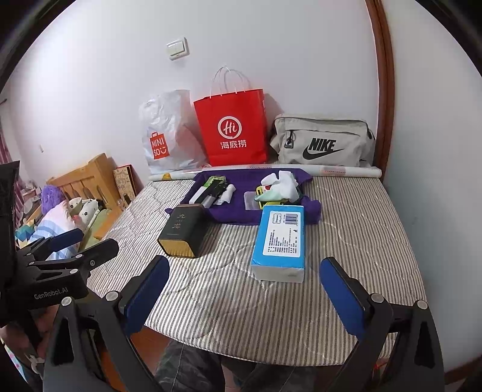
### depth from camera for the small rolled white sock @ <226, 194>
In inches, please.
20.8 inches

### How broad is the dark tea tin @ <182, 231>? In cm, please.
9.5 centimetres

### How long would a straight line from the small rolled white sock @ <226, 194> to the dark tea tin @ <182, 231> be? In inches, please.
7.5 inches

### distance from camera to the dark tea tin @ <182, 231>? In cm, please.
37.7 centimetres

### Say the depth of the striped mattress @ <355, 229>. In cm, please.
38.6 centimetres

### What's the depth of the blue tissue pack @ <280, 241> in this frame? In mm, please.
324 millimetres

